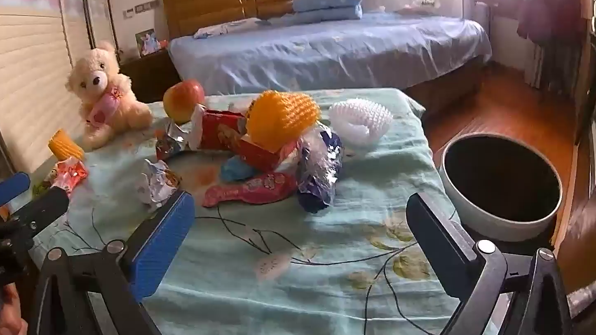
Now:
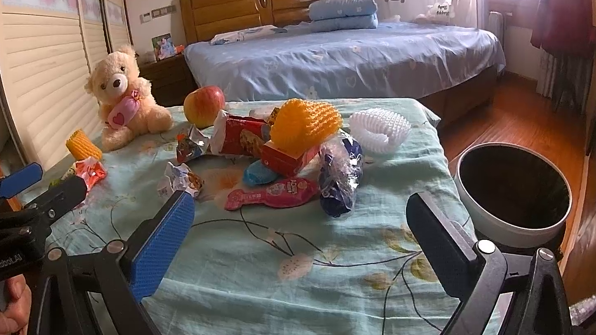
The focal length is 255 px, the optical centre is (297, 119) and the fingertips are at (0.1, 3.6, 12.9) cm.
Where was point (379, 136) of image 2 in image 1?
[359, 127]
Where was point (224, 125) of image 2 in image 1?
[200, 120]
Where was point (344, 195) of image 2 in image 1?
[322, 190]
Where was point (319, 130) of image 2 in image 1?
[296, 122]
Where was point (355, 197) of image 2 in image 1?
[333, 191]
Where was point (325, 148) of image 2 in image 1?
[303, 141]
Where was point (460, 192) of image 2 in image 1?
[445, 184]
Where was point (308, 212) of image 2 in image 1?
[286, 208]
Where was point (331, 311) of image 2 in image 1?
[310, 312]
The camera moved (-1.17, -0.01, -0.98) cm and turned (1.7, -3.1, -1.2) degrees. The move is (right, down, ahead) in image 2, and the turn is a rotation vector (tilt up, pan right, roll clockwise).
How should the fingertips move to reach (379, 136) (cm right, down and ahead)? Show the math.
Match in image 1: (359, 127)
Lens distortion: small
Without the rotation = (359, 127) rotated by (-1.7, 3.1, 1.2) degrees = (374, 136)
Parallax in x = 374 − 379 = -5 px, too small to triangulate
Depth by eye ≈ 31.5 cm
Right of the camera ≈ 10.5 cm
Down from the camera ≈ 2.2 cm
From the fingertips = (right, down, depth) − fingertips = (10.5, 2.2, 31.5) − (0.1, 3.6, 12.9) = (10.4, -1.4, 18.6) cm
If I closed now, would that point be between the fingertips? no
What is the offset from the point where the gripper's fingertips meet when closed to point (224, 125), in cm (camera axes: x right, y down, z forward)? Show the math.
Match in image 1: (200, 120)
Lens distortion: small
Without the rotation = (200, 120) rotated by (-1.7, 3.1, 1.2) degrees = (215, 126)
Parallax in x = 215 − 224 = -9 px, too small to triangulate
Depth by eye ≈ 36.3 cm
Right of the camera ≈ -10.9 cm
Down from the camera ≈ 0.9 cm
From the fingertips = (right, down, depth) − fingertips = (-10.9, 0.9, 36.3) − (0.1, 3.6, 12.9) = (-11.0, -2.7, 23.4) cm
If I closed now, would that point be between the fingertips? no
